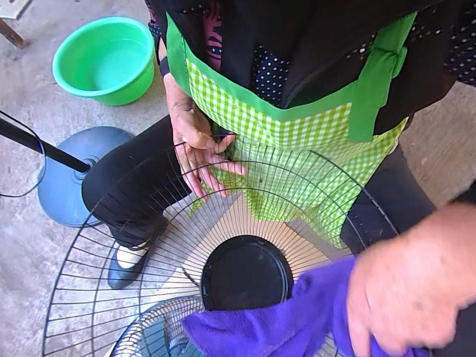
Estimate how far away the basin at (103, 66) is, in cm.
88.6
